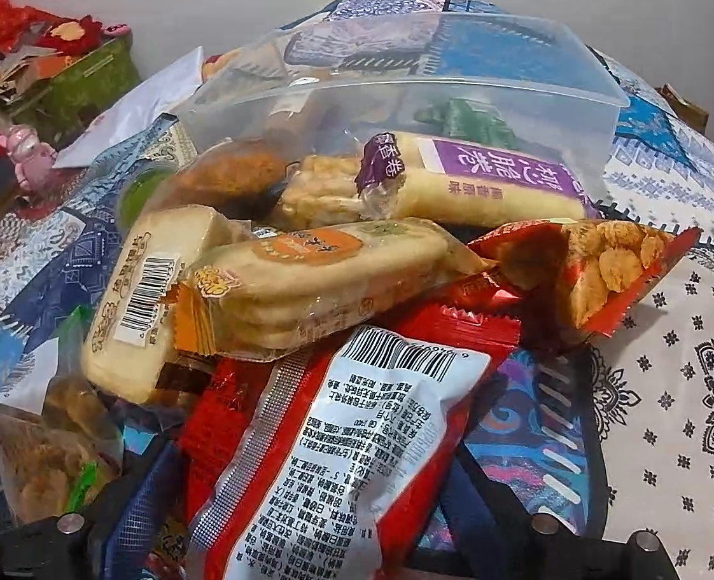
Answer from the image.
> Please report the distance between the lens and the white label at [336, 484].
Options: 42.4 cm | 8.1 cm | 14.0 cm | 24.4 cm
8.1 cm
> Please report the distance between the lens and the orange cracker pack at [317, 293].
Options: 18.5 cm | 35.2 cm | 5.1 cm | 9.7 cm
9.7 cm
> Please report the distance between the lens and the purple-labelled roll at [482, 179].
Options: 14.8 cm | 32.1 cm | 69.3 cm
14.8 cm
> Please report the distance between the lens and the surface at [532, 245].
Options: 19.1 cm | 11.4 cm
11.4 cm
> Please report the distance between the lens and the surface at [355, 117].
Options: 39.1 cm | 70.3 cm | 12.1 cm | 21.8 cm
21.8 cm
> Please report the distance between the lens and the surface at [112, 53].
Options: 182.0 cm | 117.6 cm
117.6 cm
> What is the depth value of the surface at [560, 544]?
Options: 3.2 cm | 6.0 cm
6.0 cm
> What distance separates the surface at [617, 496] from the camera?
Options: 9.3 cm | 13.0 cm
9.3 cm
